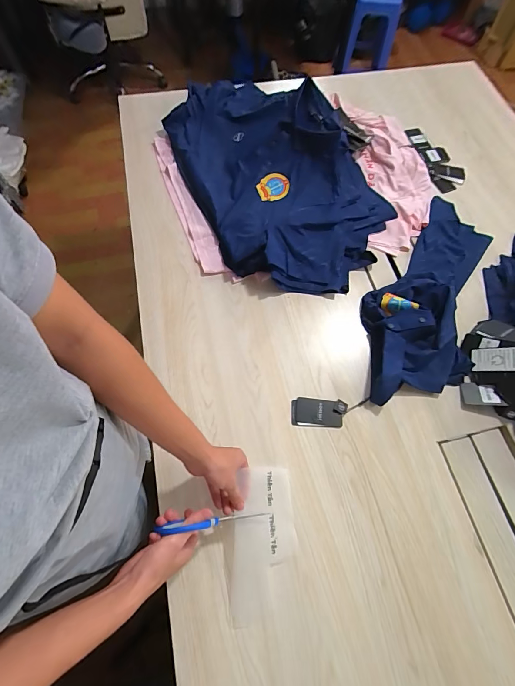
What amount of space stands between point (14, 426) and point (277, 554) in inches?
18.11

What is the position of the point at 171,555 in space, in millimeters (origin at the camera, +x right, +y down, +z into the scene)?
(-112, 276, 433)

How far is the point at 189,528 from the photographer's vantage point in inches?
17.82

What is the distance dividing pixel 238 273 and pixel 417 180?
0.537m

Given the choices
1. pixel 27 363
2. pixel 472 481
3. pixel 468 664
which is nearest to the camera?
pixel 27 363

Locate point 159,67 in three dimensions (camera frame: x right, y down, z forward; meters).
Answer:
(-0.607, -1.707, 2.058)

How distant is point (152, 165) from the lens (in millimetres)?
893

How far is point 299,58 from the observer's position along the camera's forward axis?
207.6 centimetres

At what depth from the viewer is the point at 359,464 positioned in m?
0.604

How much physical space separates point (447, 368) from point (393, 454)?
0.210 meters

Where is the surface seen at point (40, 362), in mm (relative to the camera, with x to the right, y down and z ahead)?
(-168, 15, 257)

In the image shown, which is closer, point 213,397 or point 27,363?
point 27,363

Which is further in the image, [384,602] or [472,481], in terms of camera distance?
[472,481]

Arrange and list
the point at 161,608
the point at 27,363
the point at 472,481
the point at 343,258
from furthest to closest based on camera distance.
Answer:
the point at 161,608, the point at 343,258, the point at 472,481, the point at 27,363

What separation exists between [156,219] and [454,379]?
0.763m

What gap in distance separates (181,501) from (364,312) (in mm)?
515

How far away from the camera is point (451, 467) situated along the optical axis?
613 mm

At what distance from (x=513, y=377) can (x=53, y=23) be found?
2.446 meters

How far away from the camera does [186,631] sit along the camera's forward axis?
0.509 meters

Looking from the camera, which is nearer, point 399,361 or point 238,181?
point 399,361

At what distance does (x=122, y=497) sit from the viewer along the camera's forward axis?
42.8cm

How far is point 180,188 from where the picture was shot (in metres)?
0.843

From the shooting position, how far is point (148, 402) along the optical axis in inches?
16.27
